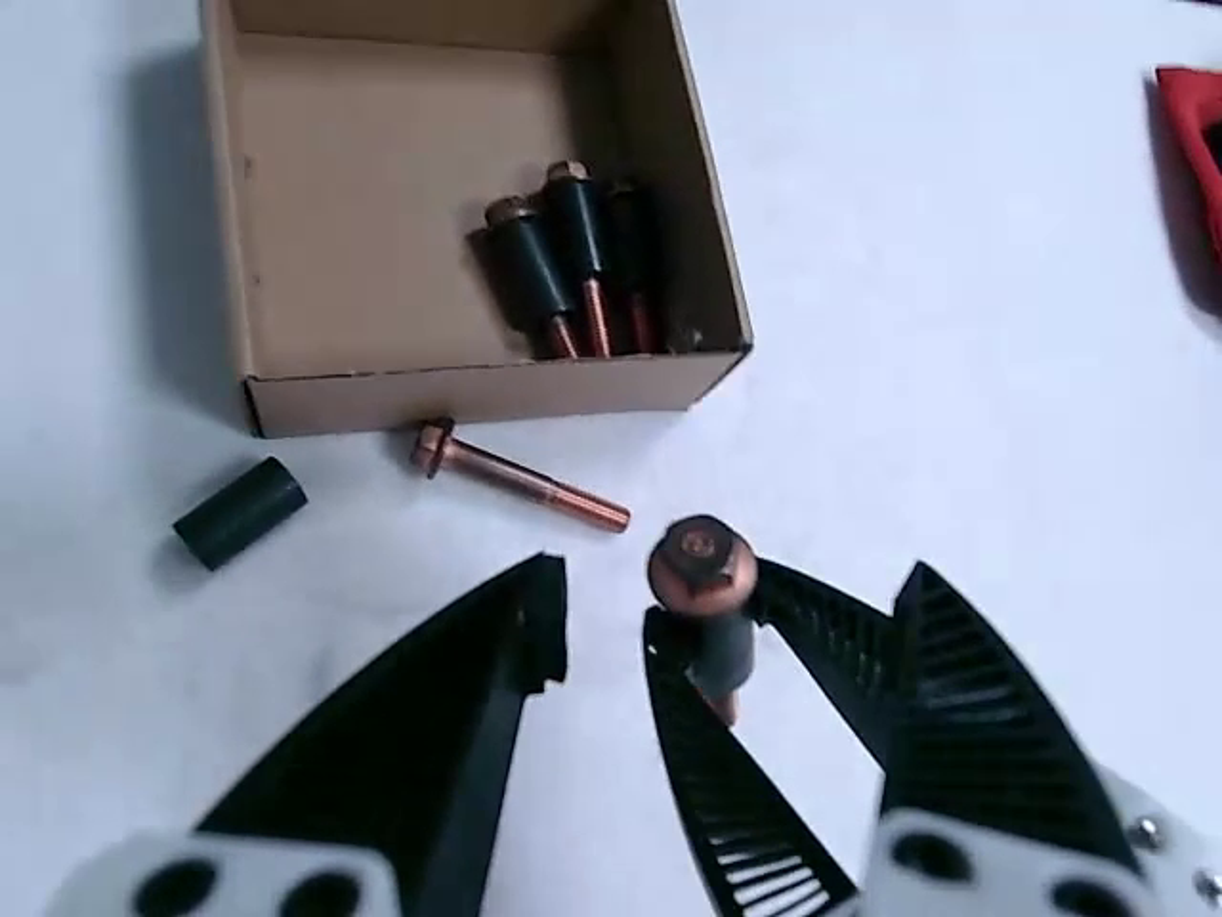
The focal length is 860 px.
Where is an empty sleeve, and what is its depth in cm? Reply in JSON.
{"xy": [241, 512], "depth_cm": 25.6}
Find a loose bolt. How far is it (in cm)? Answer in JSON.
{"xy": [526, 478], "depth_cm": 29.3}
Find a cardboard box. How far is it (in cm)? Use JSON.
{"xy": [363, 211], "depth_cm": 31.4}
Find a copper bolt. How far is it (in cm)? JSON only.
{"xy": [699, 568], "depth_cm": 16.6}
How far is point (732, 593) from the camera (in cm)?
16.6
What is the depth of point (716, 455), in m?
0.326
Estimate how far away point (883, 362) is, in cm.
36.2
